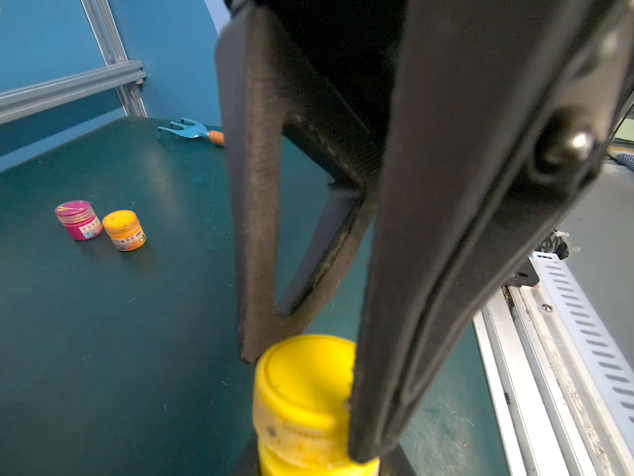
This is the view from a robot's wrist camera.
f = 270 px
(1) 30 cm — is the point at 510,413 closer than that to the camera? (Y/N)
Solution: Y.
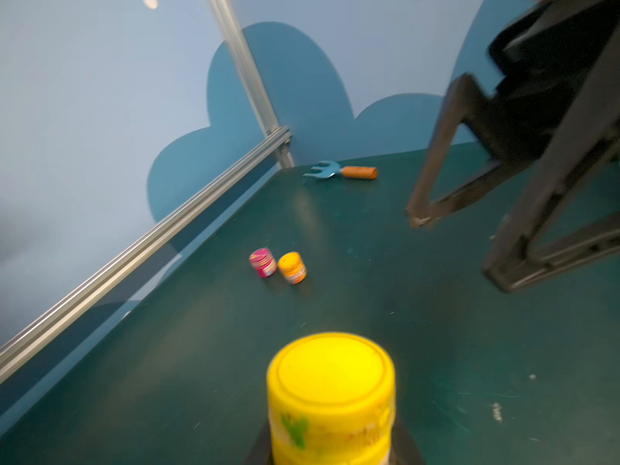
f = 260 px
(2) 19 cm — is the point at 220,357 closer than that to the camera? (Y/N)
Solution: N.
